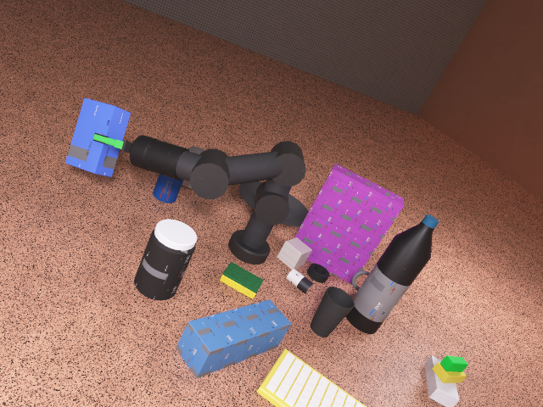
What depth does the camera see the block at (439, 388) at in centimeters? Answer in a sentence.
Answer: In camera coordinates, the block at (439, 388) has a depth of 96.8 cm.
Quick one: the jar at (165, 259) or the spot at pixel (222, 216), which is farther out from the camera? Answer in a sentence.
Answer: Of the two, the spot at pixel (222, 216) and the jar at (165, 259), the farther is the spot at pixel (222, 216).
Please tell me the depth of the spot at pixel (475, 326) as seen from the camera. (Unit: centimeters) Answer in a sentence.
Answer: From the viewpoint of this photo, the spot at pixel (475, 326) is 135.3 cm away.
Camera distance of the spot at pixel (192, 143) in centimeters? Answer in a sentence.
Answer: The distance between the lens and the spot at pixel (192, 143) is 163.2 cm.
